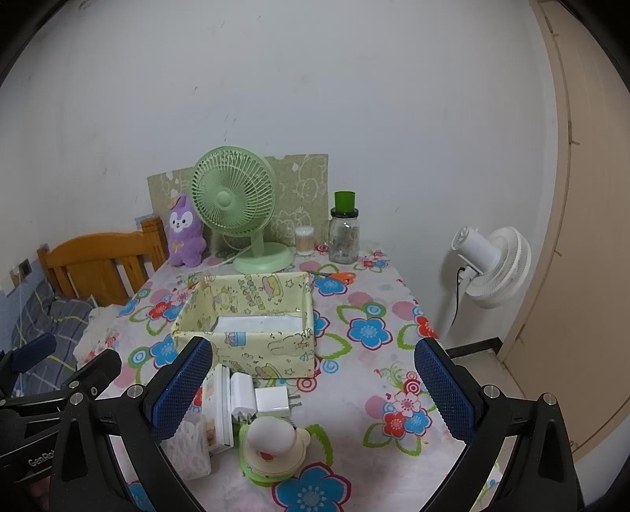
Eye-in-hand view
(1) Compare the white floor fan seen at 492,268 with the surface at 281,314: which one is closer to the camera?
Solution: The surface at 281,314.
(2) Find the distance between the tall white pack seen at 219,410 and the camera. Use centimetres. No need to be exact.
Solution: 24 centimetres.
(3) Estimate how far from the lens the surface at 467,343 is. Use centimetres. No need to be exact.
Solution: 111 centimetres.
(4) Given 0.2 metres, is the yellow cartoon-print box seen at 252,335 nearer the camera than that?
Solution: No.
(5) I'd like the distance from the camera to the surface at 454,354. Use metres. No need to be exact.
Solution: 1.14 metres.
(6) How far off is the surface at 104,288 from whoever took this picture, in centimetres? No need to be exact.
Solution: 77 centimetres.
